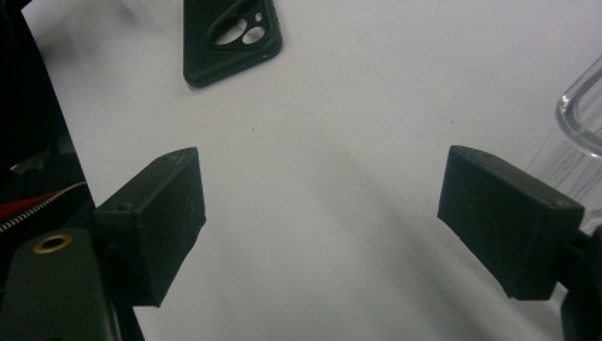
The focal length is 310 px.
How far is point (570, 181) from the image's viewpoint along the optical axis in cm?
12.4

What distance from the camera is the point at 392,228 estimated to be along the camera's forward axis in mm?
139

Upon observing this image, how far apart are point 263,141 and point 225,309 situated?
93mm

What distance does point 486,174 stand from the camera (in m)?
0.079

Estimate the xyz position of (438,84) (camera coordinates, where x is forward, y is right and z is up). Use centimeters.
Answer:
(16.5, 7.4, 4.6)

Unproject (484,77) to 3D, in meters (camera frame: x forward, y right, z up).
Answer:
(0.158, 0.095, 0.048)

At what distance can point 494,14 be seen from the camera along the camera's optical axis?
0.173m

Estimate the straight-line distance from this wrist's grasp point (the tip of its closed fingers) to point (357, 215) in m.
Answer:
0.041

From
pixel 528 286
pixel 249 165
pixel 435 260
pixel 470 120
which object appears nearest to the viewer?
pixel 528 286

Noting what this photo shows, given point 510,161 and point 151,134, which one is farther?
point 151,134

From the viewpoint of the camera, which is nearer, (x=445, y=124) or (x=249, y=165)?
(x=445, y=124)

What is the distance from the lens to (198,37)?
0.781 ft

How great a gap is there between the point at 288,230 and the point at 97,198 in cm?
14.4

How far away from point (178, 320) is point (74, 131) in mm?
195

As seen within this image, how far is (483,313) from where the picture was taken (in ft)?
0.375

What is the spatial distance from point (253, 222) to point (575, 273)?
0.129 metres

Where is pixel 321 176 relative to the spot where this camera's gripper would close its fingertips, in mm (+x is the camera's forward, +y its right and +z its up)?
(50, 2, 3)

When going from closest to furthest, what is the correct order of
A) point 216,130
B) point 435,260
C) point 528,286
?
point 528,286, point 435,260, point 216,130

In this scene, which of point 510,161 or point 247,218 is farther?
point 247,218

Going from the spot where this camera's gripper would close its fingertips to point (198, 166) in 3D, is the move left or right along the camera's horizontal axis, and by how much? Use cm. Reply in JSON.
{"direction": "left", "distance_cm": 4.1}

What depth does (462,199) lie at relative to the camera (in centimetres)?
9.0

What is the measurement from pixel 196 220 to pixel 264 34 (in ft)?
0.531

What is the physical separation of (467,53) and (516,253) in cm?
13.4

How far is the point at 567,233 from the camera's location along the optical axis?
2.54 inches

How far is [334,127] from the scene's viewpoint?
0.173m

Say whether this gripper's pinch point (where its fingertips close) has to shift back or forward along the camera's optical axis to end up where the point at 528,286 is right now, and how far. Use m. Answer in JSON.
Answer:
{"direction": "back", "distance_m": 0.042}

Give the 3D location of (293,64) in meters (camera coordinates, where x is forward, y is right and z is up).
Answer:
(0.207, -0.005, 0.071)
